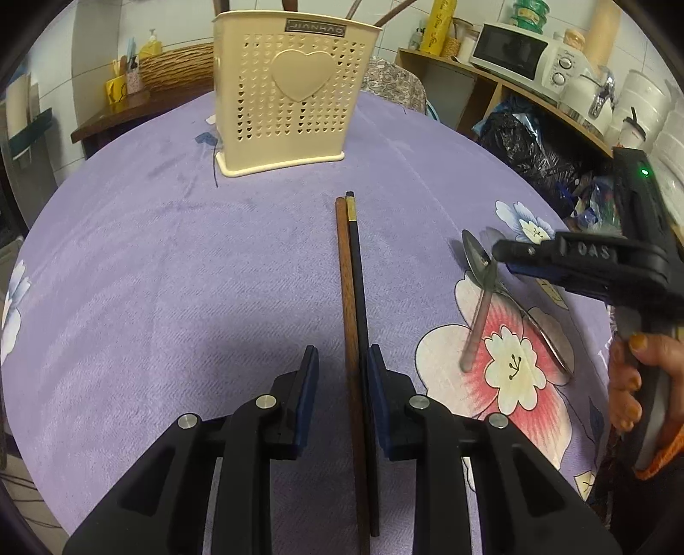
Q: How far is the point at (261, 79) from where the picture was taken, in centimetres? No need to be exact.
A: 15 cm, roughly.
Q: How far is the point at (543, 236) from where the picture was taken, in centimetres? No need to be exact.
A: 27 cm, roughly.
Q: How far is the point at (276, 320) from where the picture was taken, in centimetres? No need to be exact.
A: 14 cm, roughly.
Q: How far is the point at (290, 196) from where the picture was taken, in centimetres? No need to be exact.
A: 21 cm, roughly.
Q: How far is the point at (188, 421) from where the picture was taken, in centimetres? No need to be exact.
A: 7 cm, roughly.
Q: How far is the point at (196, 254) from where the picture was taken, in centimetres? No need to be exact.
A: 15 cm, roughly.
